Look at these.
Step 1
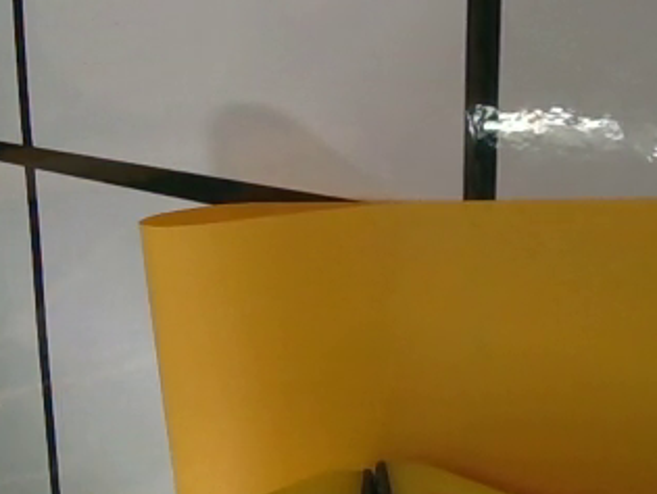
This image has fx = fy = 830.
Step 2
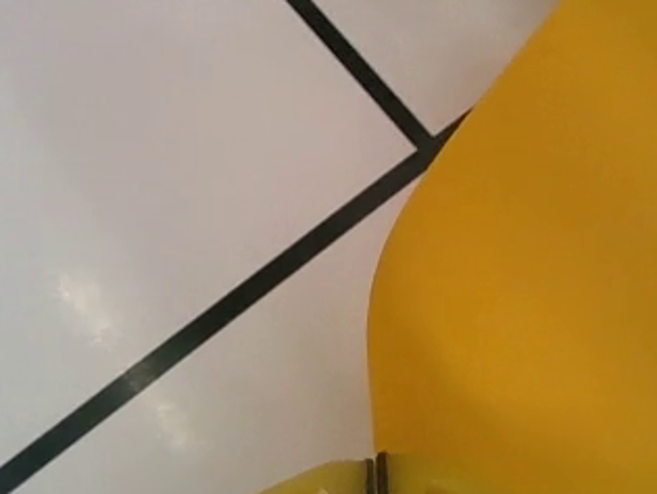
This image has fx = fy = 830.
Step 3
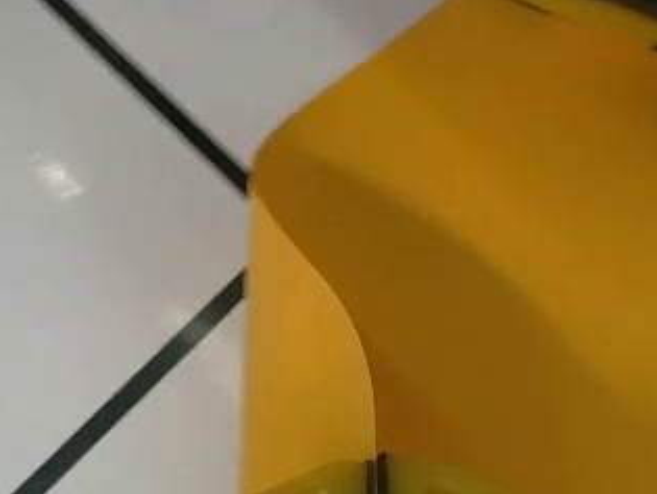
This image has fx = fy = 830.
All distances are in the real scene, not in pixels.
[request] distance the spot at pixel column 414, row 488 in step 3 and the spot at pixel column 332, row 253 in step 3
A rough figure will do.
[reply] 64 mm
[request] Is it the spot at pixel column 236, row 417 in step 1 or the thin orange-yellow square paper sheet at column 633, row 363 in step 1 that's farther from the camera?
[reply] The spot at pixel column 236, row 417 in step 1
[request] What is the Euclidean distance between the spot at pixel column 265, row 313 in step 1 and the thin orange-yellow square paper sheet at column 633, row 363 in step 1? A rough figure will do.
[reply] 45 mm
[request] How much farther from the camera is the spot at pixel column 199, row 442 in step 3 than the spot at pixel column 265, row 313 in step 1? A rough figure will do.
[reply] 38 mm
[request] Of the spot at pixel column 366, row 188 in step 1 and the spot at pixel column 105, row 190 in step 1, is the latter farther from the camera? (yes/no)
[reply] Yes
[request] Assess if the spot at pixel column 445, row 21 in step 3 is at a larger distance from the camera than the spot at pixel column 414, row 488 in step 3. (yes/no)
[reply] Yes
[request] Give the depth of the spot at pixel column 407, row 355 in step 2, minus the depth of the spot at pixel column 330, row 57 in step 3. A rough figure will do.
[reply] -23 mm
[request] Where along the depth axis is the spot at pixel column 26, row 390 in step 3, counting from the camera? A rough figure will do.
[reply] 141 mm
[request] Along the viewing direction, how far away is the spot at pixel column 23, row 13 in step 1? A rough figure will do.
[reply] 144 mm
